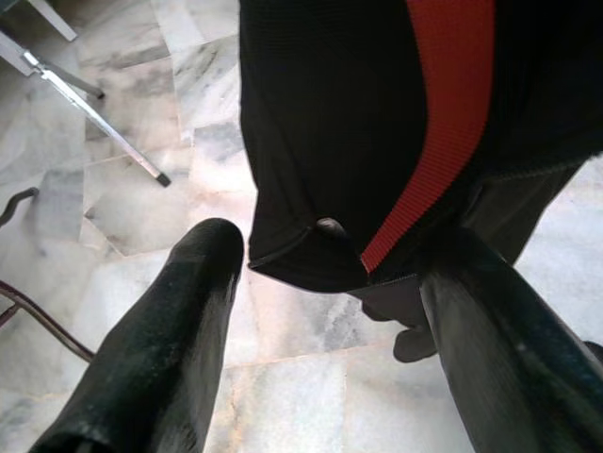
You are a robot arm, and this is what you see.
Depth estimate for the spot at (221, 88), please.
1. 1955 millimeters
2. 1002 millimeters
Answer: 2
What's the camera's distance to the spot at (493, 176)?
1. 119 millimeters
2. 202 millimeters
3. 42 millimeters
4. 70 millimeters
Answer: 4
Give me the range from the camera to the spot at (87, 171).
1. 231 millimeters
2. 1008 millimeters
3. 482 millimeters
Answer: 2
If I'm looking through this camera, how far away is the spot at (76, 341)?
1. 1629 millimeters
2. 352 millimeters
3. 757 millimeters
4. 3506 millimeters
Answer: 3
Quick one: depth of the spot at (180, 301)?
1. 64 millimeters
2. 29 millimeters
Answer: 1
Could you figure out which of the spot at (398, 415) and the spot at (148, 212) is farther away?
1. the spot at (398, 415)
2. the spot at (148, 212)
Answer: 2
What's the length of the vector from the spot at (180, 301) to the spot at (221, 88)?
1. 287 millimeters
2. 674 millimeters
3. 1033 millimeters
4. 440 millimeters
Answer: 3
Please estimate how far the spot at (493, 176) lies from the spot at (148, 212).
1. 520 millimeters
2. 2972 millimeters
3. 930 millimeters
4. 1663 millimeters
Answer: 3
